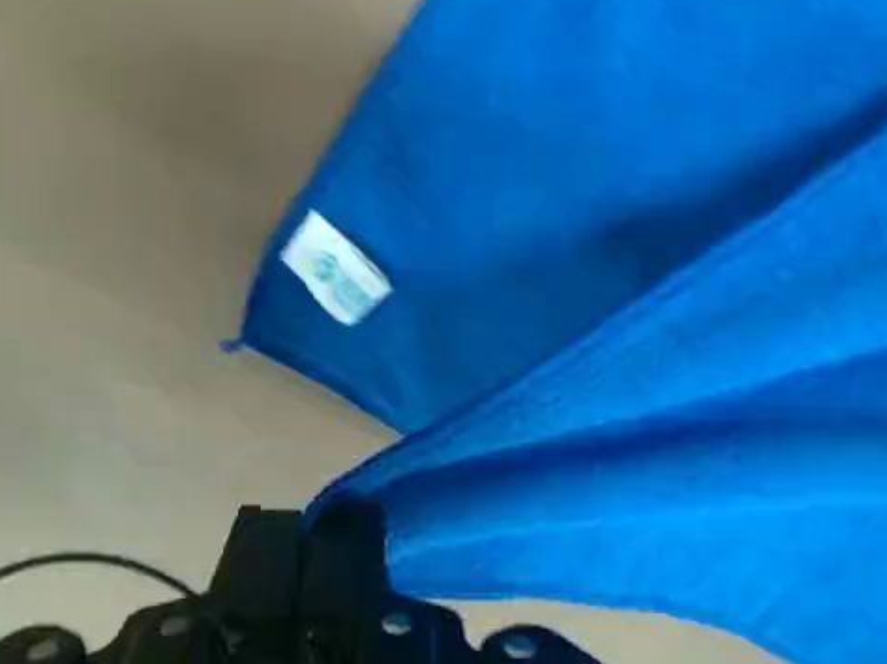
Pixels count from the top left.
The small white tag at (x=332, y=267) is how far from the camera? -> about 0.236 m
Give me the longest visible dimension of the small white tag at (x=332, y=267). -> about 0.035 m
